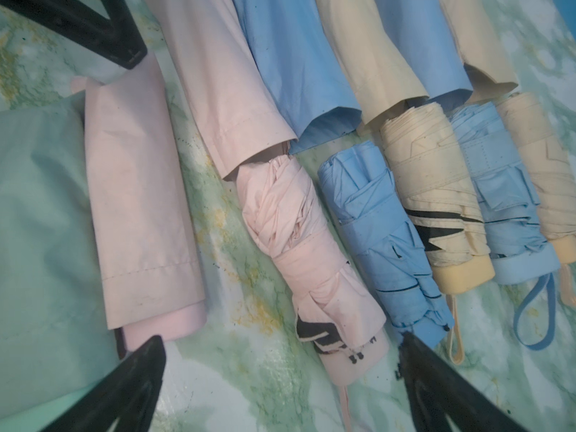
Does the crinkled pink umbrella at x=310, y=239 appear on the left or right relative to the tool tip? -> Right
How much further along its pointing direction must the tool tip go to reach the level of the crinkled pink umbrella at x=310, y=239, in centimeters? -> 8.0 cm
